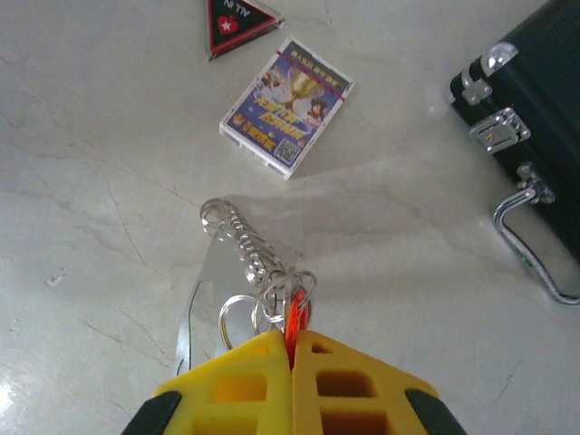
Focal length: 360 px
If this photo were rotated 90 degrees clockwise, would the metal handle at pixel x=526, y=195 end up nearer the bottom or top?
bottom

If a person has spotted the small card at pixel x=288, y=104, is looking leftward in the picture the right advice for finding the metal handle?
no

